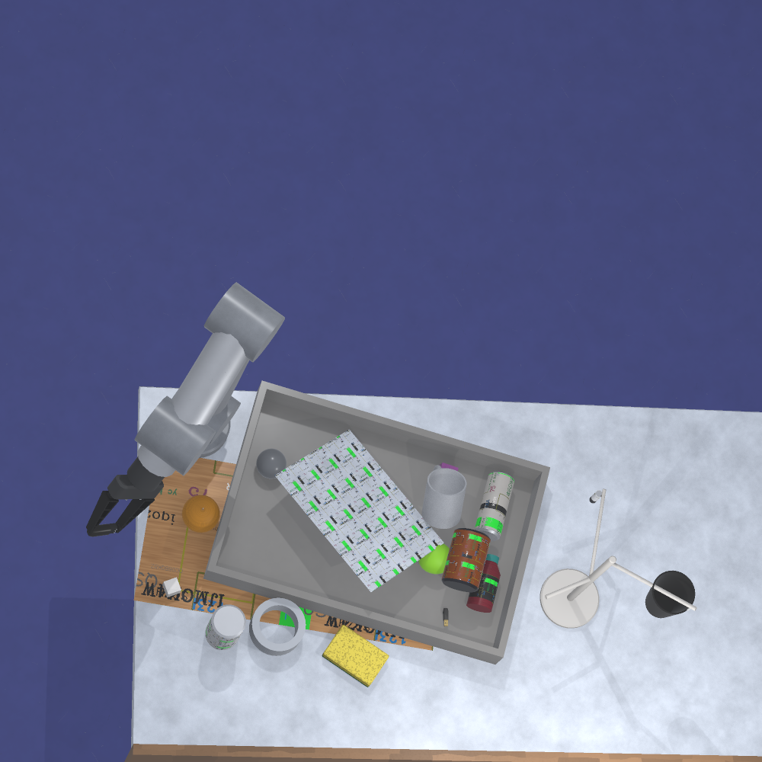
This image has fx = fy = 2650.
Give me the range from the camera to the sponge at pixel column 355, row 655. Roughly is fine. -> The depth is 5.1 m.
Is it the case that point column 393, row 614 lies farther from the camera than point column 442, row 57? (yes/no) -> no
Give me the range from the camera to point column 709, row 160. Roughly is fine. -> Point column 709, row 160 sits about 6.5 m away.
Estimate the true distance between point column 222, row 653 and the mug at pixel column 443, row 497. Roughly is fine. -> ~0.5 m
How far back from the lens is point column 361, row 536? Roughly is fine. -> Close to 5.1 m.
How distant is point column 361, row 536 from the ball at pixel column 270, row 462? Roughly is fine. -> Estimated: 0.2 m.
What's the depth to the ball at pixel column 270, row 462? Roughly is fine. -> That's 5.2 m.
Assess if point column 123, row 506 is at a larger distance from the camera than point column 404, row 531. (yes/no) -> yes
